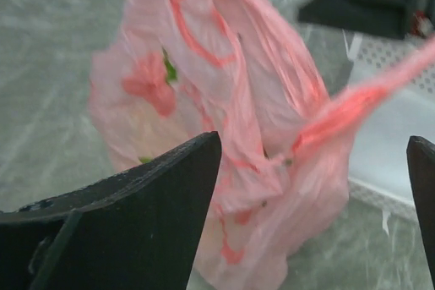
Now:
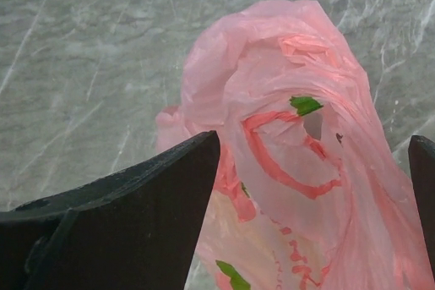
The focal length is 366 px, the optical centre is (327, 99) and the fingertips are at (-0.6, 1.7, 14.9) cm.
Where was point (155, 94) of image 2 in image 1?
[84, 64]
